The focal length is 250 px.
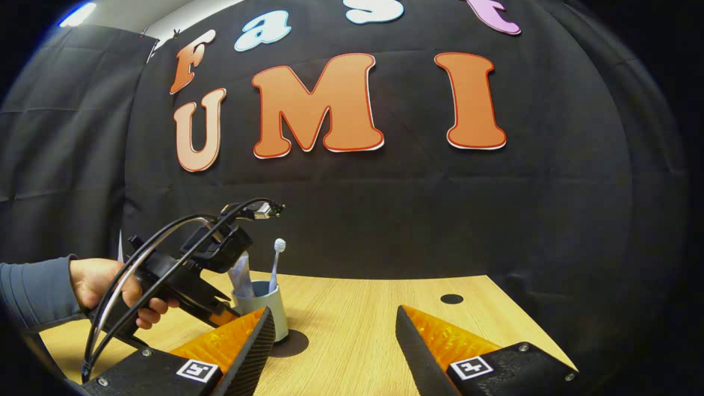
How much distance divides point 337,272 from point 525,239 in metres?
0.508

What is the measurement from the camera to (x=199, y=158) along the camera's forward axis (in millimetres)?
673

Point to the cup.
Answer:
(260, 304)

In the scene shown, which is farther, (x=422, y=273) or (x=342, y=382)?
(x=422, y=273)

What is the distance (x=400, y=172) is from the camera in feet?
1.782

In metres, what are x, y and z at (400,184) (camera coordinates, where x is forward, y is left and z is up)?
(0.546, -0.114, 0.035)

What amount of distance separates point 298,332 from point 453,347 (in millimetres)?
339

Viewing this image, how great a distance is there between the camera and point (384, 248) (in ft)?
1.864

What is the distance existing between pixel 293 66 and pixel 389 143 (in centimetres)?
37.5

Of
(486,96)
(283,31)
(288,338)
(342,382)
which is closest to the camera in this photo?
(342,382)

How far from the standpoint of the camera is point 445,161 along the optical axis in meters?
0.517

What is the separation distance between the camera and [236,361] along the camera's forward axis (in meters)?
0.073

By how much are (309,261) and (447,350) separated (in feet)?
1.845

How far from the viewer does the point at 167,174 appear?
69.2 centimetres

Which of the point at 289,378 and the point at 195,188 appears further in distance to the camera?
the point at 195,188

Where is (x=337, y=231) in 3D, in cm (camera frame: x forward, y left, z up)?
(59.1, 3.6, -9.4)

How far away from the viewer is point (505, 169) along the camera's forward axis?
0.484 metres

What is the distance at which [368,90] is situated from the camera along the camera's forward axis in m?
0.533

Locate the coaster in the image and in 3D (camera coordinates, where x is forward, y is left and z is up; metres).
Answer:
(297, 343), at (0.309, 0.082, -0.263)
